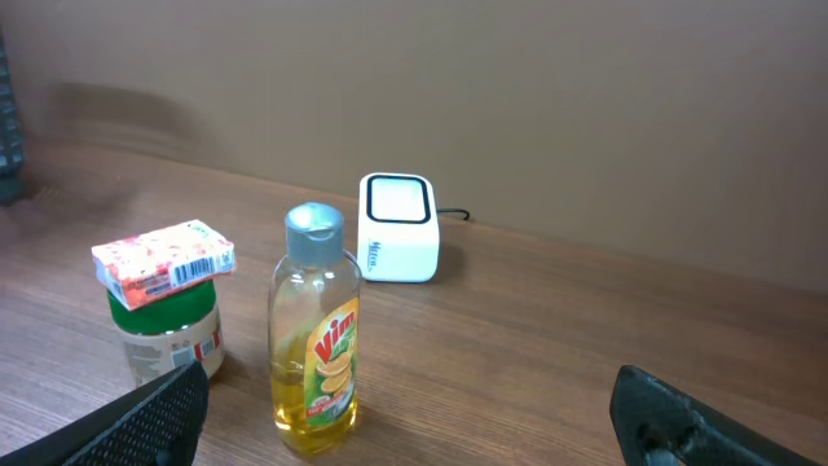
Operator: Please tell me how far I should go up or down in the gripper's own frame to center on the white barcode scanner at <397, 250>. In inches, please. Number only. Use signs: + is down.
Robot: 5.3
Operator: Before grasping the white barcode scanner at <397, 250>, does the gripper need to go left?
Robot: Yes
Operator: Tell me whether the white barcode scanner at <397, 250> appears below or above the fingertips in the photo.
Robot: Above
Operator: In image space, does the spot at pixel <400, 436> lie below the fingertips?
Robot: Yes
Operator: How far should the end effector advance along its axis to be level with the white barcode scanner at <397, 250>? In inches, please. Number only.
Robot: 13.1
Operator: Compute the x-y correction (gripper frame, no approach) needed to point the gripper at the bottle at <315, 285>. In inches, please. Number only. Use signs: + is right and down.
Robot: (-2.1, 2.0)
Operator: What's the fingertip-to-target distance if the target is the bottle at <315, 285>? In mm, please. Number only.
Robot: 144
